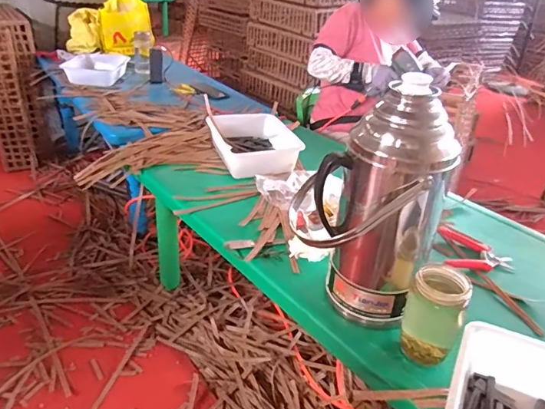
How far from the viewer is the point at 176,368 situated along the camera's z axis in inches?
47.57

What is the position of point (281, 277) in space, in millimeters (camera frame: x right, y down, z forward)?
(16, 132, 811)

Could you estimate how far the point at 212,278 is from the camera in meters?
1.510

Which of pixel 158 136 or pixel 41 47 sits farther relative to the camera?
pixel 41 47

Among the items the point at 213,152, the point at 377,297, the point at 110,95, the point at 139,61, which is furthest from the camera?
the point at 139,61

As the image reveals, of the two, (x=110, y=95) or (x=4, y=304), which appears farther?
(x=110, y=95)

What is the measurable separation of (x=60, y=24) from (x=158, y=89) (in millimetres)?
730

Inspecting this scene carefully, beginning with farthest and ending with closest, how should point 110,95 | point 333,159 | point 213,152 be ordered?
point 110,95, point 213,152, point 333,159

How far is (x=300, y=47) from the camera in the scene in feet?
8.936

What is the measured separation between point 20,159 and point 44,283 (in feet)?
2.892

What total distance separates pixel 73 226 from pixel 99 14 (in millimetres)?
1060

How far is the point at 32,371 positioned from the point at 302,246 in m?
0.822

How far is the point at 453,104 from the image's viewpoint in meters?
1.488

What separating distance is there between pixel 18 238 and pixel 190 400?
0.966 m

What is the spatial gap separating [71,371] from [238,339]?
0.446 m

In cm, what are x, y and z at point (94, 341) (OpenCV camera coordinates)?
(-50.2, 38.4, 126.3)

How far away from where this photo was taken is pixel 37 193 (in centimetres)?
190.1

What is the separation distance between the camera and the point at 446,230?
0.964m

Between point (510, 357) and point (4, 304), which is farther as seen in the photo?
point (4, 304)

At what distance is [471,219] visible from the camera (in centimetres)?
105.3

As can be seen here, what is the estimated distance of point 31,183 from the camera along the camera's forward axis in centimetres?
198.6

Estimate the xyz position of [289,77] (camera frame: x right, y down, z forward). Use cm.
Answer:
(10.9, -84.0, 285.3)

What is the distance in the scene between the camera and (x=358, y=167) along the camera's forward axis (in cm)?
61.9
